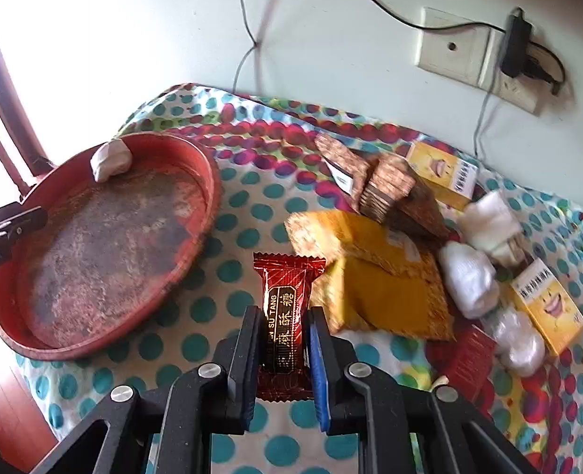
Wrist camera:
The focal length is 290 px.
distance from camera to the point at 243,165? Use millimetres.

351

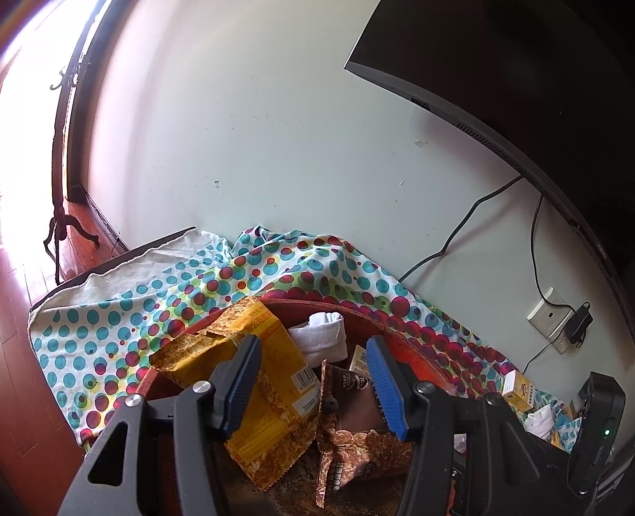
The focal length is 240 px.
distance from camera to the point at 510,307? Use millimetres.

353

